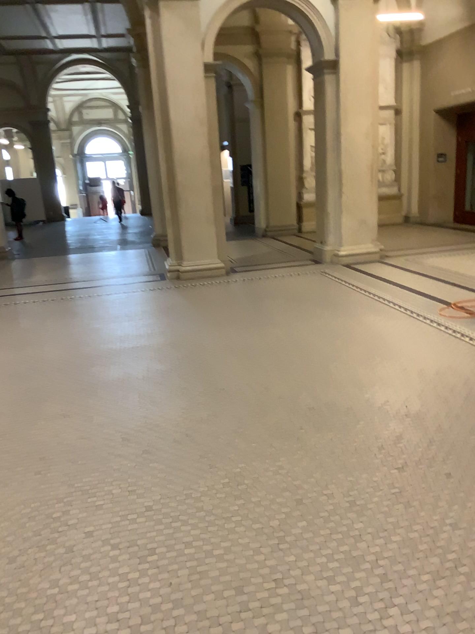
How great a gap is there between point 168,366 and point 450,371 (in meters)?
2.25

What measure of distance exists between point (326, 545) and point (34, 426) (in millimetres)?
2155

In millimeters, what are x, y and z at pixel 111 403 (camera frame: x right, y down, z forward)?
(-900, 673, 3777)

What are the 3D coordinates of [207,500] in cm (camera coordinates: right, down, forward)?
(-14, 93, 257)

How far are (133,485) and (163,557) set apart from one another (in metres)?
0.60

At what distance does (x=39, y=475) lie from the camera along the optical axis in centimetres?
289

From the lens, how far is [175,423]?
11.2 ft

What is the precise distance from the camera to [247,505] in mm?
2514

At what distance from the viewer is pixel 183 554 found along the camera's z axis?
2.21 metres

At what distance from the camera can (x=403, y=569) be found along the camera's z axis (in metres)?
2.06

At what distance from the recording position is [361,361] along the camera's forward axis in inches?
170

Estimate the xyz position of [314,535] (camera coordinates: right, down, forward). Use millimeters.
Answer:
(337, 975, 2279)

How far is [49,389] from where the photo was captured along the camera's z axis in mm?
4109

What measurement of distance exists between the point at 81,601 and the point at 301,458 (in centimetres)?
135

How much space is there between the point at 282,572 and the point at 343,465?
854 mm

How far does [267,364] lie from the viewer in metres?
4.40

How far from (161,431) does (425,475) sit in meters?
1.59

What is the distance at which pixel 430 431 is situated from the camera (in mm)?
3119
